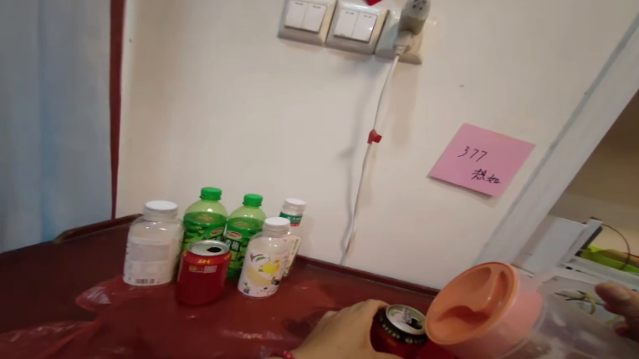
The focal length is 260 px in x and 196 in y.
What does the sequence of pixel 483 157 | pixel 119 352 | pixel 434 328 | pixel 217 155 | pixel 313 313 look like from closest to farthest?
pixel 434 328, pixel 119 352, pixel 313 313, pixel 483 157, pixel 217 155

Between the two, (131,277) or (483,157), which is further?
(483,157)

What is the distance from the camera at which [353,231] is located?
549mm

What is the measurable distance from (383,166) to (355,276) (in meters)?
0.321

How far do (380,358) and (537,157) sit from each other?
50.2cm

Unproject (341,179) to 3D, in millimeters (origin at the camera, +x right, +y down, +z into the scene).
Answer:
(46, 2, 536)

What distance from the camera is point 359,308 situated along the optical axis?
0.978ft

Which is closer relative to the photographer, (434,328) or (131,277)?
(434,328)

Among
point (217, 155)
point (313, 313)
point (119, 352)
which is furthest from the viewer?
point (217, 155)

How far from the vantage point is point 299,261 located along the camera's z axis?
572mm

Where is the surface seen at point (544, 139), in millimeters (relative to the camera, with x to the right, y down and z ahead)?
(405, -94, 457)

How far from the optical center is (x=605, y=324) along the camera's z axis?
19.1cm

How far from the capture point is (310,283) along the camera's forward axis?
1.607 feet

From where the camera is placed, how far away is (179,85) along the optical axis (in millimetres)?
573

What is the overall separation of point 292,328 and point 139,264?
10.15 inches

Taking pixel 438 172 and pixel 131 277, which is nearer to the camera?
pixel 131 277

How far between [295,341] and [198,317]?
0.475ft

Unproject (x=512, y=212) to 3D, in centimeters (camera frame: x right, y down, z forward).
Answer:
(38.0, 8.6, 47.9)

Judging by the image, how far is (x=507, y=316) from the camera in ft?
0.574

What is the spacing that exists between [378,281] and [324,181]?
31.4 cm

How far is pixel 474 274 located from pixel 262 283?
0.310m

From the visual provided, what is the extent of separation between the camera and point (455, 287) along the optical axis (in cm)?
26.2

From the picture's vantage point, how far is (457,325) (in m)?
0.224
